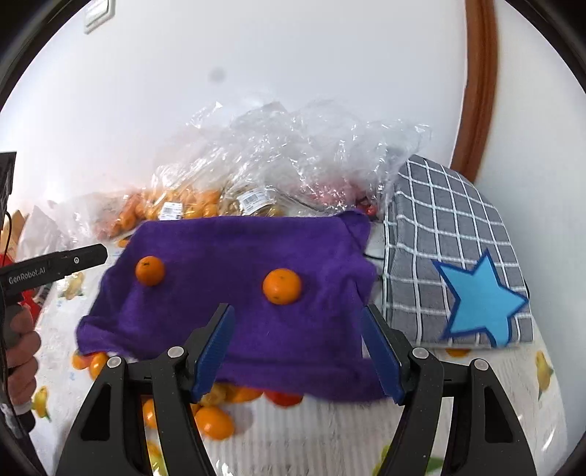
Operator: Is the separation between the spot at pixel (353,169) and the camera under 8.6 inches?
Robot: No.
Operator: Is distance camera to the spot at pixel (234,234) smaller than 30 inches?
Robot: Yes.
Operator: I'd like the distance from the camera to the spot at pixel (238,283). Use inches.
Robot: 10.8 inches.
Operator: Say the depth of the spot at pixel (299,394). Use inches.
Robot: 7.2 inches.
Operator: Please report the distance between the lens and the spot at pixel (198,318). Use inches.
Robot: 9.4 inches.
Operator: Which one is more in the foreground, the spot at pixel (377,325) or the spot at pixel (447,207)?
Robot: The spot at pixel (377,325).
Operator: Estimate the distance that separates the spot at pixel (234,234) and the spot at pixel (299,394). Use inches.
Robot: 9.1 inches.
